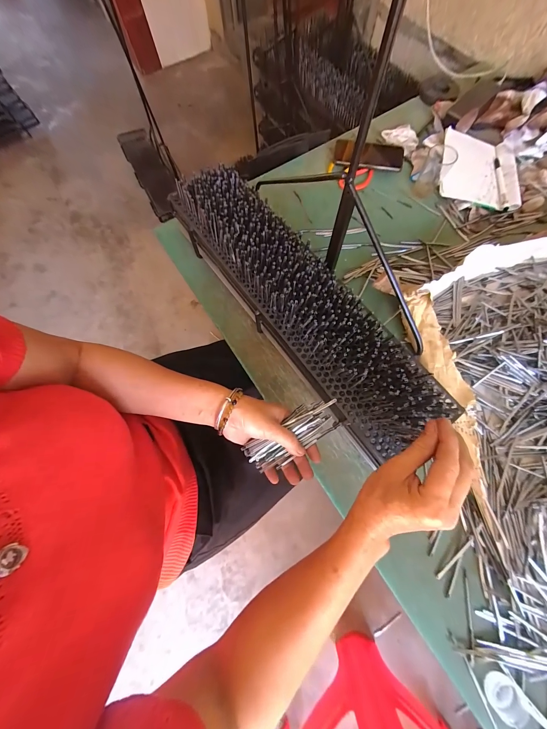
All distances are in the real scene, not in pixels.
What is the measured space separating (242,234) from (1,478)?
399 mm

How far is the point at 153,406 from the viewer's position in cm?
33.8

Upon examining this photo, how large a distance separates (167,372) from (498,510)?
20.79 inches

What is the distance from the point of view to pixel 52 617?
0.574 ft

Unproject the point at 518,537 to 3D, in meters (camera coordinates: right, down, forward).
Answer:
(0.357, 0.251, 0.377)

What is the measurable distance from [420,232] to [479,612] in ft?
2.177

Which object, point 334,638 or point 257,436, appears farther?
point 334,638

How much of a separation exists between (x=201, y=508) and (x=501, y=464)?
1.586 feet

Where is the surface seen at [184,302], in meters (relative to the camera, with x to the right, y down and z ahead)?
(-0.429, -0.304, 1.236)

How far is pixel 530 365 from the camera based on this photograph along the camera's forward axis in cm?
43.7

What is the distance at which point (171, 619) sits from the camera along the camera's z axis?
82.9cm

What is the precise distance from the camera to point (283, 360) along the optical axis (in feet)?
1.533

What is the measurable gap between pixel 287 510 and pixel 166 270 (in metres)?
1.183

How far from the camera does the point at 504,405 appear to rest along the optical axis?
17.40 inches

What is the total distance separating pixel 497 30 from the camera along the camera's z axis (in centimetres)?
68.4

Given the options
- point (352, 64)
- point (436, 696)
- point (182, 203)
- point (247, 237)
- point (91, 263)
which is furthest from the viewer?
point (91, 263)

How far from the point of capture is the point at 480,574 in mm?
377

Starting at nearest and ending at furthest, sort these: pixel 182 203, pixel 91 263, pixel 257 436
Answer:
pixel 257 436
pixel 182 203
pixel 91 263

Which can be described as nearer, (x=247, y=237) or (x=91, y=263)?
(x=247, y=237)

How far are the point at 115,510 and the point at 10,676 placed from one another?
0.103 m

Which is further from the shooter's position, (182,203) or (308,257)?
(182,203)

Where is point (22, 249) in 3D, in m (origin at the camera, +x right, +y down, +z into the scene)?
(-1.371, -0.635, 1.412)

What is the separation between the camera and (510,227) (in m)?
0.559
